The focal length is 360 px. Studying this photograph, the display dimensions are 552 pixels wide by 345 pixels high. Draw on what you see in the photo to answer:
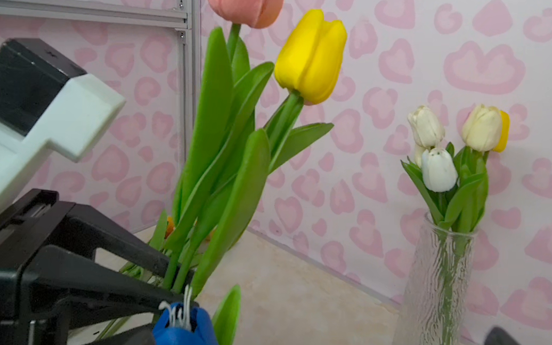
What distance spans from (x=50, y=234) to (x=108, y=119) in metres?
0.065

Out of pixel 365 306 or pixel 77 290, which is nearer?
pixel 77 290

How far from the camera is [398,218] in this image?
1.901 feet

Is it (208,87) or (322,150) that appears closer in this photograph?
(208,87)

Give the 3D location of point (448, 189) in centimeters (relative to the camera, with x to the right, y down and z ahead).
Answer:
(17.8, 1.6, 34.9)

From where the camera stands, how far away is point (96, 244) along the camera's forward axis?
0.213 m

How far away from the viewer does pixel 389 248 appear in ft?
1.981

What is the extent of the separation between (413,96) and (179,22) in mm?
510

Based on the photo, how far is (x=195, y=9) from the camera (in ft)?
2.524

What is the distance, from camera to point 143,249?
0.218 m

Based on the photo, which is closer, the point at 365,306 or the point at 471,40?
the point at 471,40

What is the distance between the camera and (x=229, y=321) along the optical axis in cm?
20.9

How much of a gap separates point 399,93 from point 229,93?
1.420 ft

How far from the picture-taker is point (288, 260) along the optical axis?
689mm

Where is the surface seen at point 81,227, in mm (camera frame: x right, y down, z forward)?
(-103, 27, 211)

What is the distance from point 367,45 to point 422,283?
1.126 ft

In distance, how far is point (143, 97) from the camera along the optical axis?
0.782 meters

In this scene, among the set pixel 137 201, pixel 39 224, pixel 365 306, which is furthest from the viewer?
pixel 137 201

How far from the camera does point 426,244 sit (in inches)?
16.44

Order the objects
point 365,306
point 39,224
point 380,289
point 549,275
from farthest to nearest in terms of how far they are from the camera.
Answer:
1. point 380,289
2. point 365,306
3. point 549,275
4. point 39,224

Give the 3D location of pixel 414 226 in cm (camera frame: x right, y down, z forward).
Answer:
(22.8, 8.2, 56.5)

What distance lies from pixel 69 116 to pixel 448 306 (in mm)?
432

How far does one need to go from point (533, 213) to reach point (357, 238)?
0.926ft
